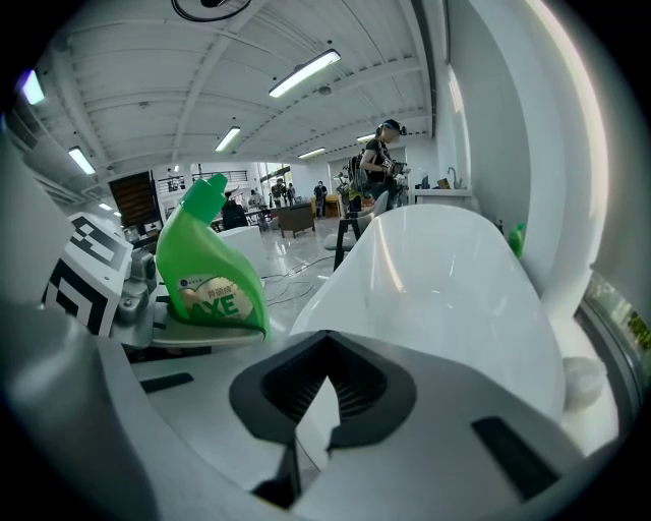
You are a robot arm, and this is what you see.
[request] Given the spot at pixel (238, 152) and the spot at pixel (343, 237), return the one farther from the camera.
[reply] the spot at pixel (238, 152)
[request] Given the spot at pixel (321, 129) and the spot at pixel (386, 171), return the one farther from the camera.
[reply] the spot at pixel (321, 129)
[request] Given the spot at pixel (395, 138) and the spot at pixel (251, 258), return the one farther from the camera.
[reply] the spot at pixel (251, 258)
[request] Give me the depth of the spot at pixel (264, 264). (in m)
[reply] about 2.03 m
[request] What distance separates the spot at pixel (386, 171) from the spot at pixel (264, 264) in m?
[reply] about 1.82 m
